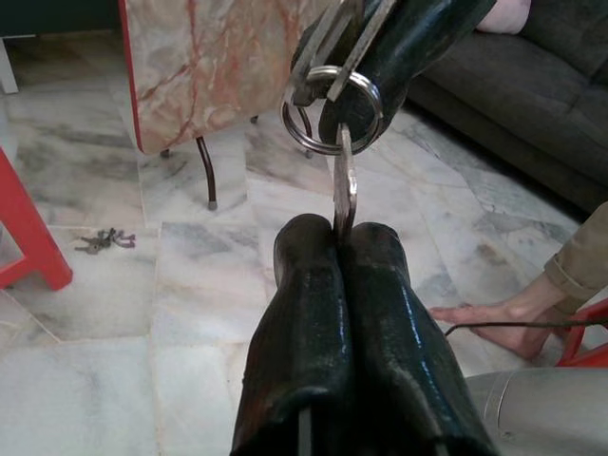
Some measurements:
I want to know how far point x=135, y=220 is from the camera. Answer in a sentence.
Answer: That's 99.6 cm.
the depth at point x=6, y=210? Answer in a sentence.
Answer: Point x=6, y=210 sits about 64.6 cm away.
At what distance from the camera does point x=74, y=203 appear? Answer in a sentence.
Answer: Its depth is about 98.3 cm.
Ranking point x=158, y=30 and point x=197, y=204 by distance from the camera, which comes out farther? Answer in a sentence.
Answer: I'd go with point x=197, y=204.
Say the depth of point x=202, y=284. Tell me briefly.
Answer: 92.5 cm or so.
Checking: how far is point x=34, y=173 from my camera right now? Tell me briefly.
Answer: About 101.7 cm.
